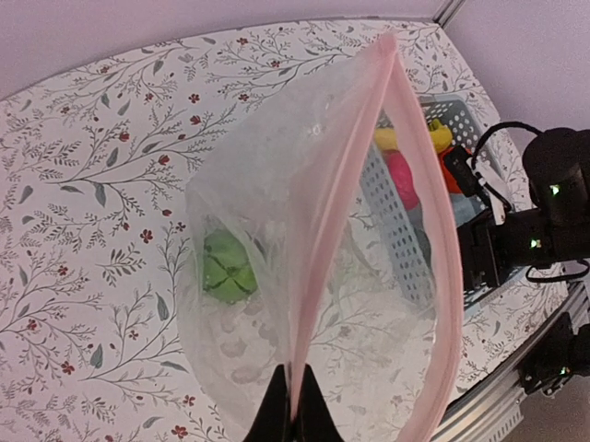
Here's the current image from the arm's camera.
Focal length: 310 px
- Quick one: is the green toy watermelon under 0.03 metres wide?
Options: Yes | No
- No
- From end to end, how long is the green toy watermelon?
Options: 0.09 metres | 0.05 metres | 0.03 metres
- 0.09 metres
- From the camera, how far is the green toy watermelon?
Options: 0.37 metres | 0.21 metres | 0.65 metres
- 0.37 metres
